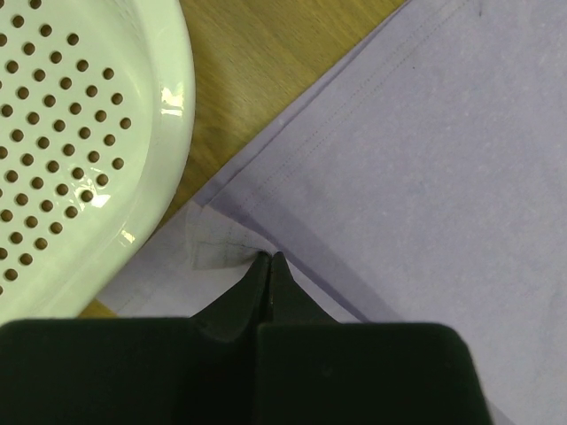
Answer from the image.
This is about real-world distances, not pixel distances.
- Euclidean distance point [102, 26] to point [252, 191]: 10.8 centimeters.
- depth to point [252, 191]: 19.1 centimeters.
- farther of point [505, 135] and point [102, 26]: Point [505, 135].
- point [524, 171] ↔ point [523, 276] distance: 6.7 centimeters.
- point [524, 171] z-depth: 20.5 centimeters.
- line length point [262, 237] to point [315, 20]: 11.8 centimeters.
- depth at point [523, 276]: 21.8 centimeters.
